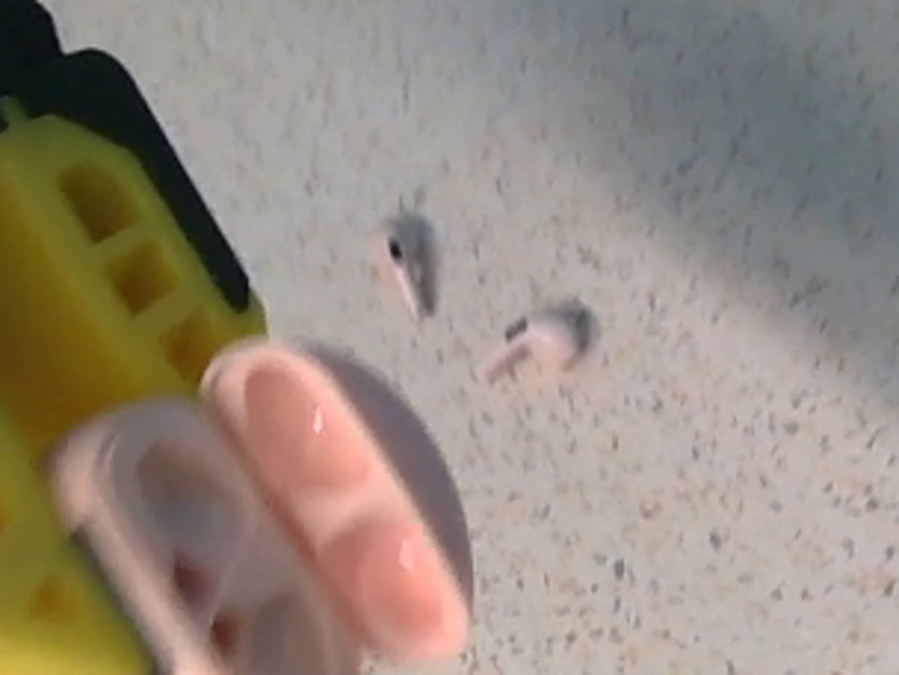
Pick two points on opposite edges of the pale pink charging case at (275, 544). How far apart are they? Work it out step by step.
Actual size ≈ 4.0 cm
Edges: (119, 594), (452, 489)
Size in the image = sqrt((452 - 119)^2 + (594 - 489)^2) = 349 px
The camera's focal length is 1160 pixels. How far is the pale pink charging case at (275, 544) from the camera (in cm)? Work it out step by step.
Depth = focal length * actual size / size in the image = 1160 * 4.0 / 349 = 13.3 cm
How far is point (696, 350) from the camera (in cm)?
31.9
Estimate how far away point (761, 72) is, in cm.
34.3
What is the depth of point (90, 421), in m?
0.132
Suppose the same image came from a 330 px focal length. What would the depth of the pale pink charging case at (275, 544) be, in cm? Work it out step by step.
Depth = focal length * actual size / size in the image = 330 * 4.0 / 349 = 3.8 cm
